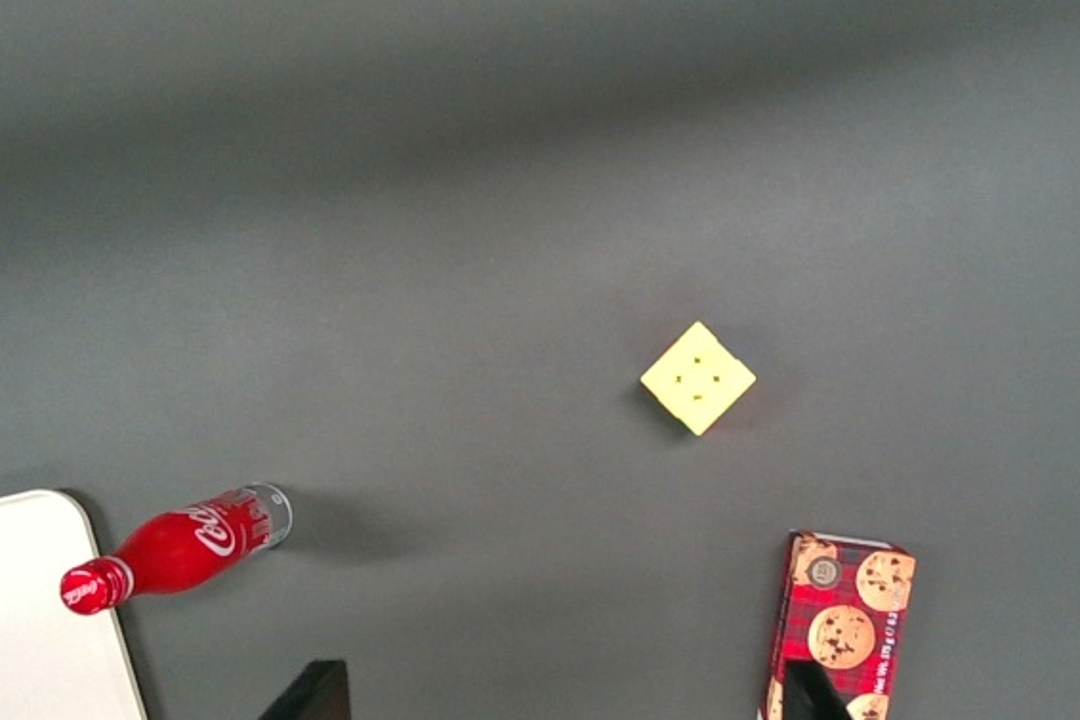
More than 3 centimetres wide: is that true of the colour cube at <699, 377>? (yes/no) yes
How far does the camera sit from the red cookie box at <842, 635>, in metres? roughly 0.528 metres
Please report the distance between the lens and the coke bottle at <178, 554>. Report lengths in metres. roughly 0.450 metres
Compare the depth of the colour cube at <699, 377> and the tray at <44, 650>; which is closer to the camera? the colour cube
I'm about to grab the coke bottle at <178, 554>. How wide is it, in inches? roughly 1.9 inches
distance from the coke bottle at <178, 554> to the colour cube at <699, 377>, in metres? roughly 0.349 metres
